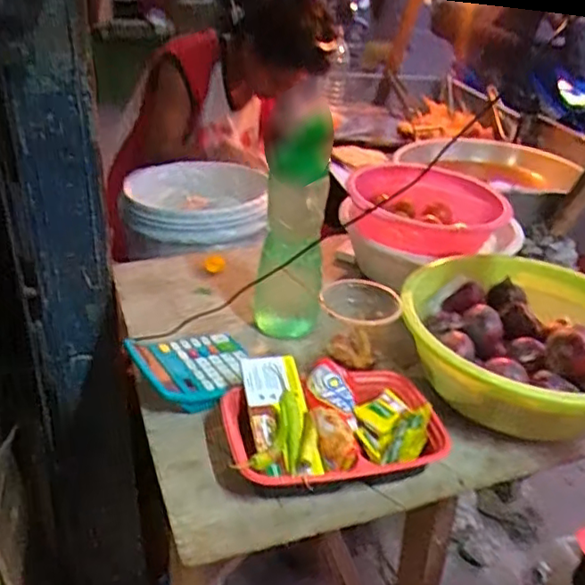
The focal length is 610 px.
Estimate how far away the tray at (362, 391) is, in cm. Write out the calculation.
Edge pixels: (228, 466), (447, 431)
True size ≈ 23.0 cm
Size in pixels = sqrt((447 - 228)^2 + (466 - 431)^2) = 222 px
Distance = focal length * true size / size in pixels = 610 * 23.0 / 222 = 63.2 cm
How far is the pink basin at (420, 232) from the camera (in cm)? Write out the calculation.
Edge pixels: (347, 181), (508, 223)
True size ≈ 26.5 cm
Size in pixels = sqrt((508 - 347)^2 + (223 - 181)^2) = 166 px
Distance = focal length * true size / size in pixels = 610 * 26.5 / 166 = 97.4 cm
